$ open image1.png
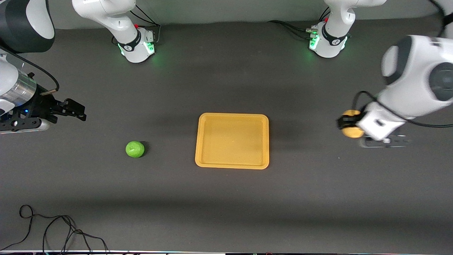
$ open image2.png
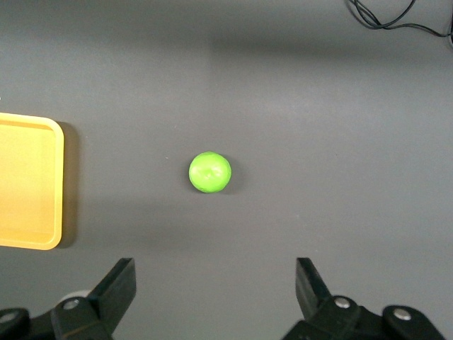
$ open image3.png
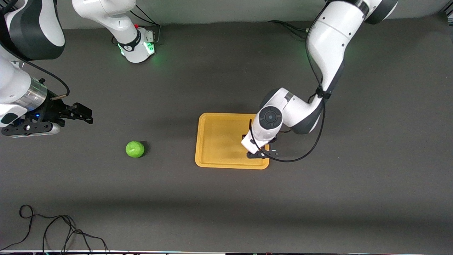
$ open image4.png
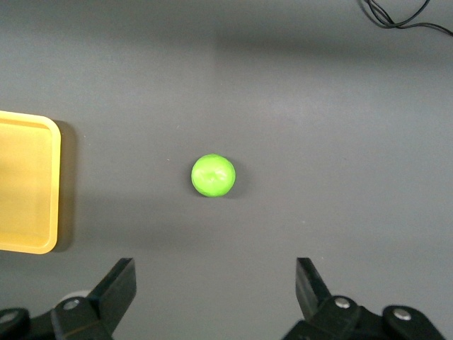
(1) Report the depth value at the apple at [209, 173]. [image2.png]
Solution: Somewhere near 482 mm.
